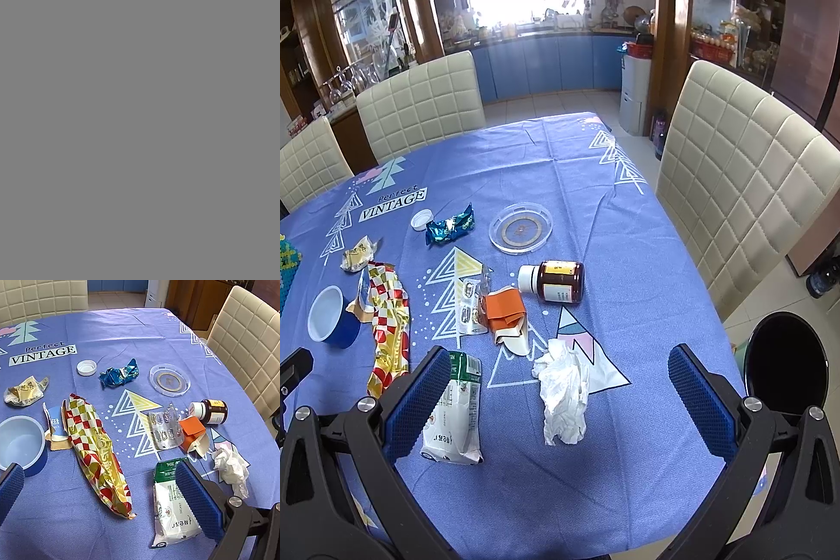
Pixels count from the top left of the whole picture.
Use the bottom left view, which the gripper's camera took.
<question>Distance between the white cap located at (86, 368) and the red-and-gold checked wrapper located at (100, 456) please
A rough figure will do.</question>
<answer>approximately 20 cm</answer>
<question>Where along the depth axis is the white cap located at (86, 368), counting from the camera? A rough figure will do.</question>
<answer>approximately 37 cm</answer>
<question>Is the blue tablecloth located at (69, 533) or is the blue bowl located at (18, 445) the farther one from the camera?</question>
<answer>the blue bowl</answer>
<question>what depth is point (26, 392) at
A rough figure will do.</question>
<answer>approximately 30 cm</answer>
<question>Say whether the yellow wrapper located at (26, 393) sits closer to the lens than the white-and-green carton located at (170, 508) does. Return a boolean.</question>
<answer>false</answer>
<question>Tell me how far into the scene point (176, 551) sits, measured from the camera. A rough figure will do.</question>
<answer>approximately 22 cm</answer>
